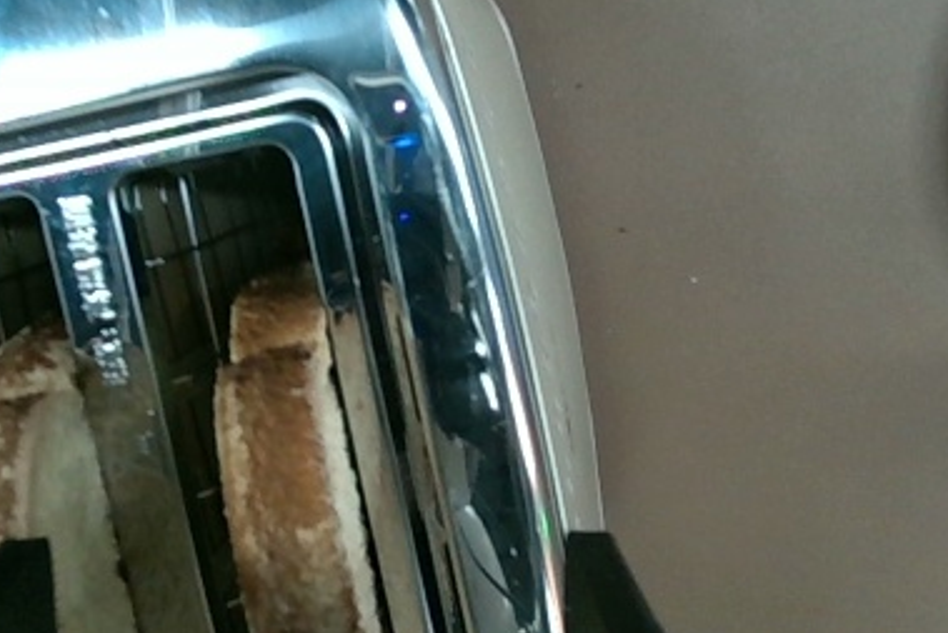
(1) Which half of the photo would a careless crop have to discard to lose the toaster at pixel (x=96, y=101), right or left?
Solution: left
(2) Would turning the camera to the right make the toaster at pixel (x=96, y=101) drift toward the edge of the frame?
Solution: yes
